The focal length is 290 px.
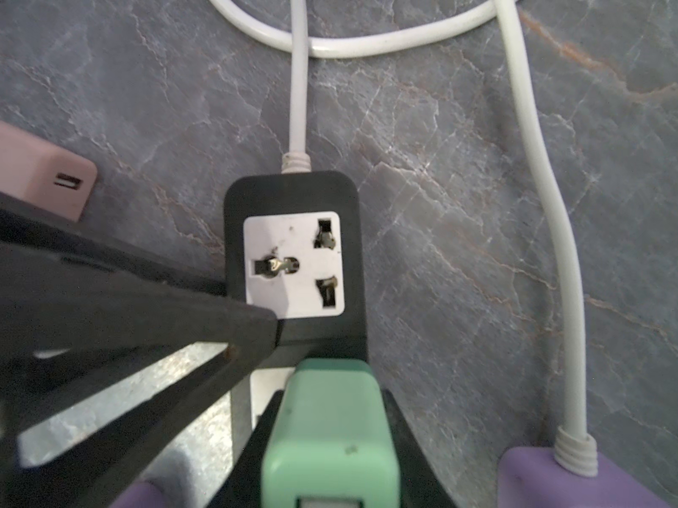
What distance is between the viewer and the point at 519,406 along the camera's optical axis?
0.433 feet

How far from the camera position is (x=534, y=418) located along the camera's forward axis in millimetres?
132

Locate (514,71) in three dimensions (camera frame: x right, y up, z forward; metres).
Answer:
(0.075, 0.073, 0.123)

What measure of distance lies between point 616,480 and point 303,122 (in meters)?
0.18

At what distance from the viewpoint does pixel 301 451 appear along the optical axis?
5.4 centimetres

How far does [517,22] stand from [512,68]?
17mm

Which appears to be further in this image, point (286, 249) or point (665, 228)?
point (665, 228)

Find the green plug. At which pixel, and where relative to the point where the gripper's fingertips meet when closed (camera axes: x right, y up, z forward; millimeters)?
(329,439), offset (3, 14, -40)

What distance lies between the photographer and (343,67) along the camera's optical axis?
0.437 ft

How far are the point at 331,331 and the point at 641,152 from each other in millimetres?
162

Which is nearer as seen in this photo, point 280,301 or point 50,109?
point 280,301

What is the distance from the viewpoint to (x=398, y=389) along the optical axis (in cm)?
13.1

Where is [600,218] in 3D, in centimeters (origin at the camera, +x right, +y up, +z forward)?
(11.9, 1.6, 13.5)

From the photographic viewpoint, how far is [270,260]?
0.328 ft

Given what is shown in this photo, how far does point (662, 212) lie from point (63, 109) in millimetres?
283

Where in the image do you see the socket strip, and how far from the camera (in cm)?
(292, 194), 10.1 cm

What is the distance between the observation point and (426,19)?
0.443ft

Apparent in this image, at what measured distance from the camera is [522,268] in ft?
0.44
